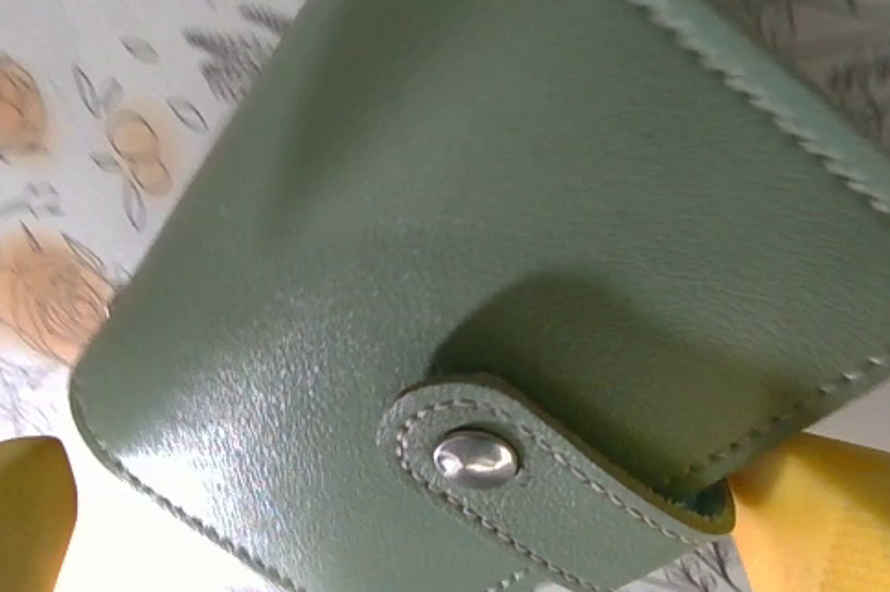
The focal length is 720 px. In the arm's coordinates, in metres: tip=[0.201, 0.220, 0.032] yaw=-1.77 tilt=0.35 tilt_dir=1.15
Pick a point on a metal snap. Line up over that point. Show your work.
Metal snap: pixel (475, 456)
Spot straight below the gripper: (400, 469)
Error right in the image: about 0.011 m
Error up in the image: about 0.010 m
Image right, in the arm's axes = (cos(yaw), sin(yaw)) = (cos(-1.77), sin(-1.77)) = (-0.198, -0.980)
Image up, in the arm's axes = (-sin(yaw), cos(yaw)) = (0.980, -0.198)
Move = error right * image right + error up * image up = 0.011 * (-0.198, -0.980) + 0.010 * (0.980, -0.198) = (0.008, -0.013) m
Goal = tip + move = (0.201, 0.220) + (0.008, -0.013) = (0.209, 0.207) m
Length of the move = sqrt(0.008^2 + (-0.013)^2) = 0.015 m
Lined up to begin with (within 0.02 m)? 0.015 < 0.02, so yes
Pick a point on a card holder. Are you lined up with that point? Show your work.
Card holder: pixel (534, 181)
Spot straight below the gripper: (400, 469)
Error right in the image: about 0.015 m
Error up in the image: about 0.042 m
Image right, in the arm's axes = (cos(yaw), sin(yaw)) = (cos(-1.77), sin(-1.77)) = (-0.198, -0.980)
Image up, in the arm's axes = (-sin(yaw), cos(yaw)) = (0.980, -0.198)
Move = error right * image right + error up * image up = 0.015 * (-0.198, -0.980) + 0.042 * (0.980, -0.198) = (0.038, -0.023) m
Goal = tip + move = (0.201, 0.220) + (0.038, -0.023) = (0.239, 0.197) m
Length of the move = sqrt(0.038^2 + (-0.023)^2) = 0.044 m
Lined up (within 0.02 m)? 0.044 >= 0.02, so no
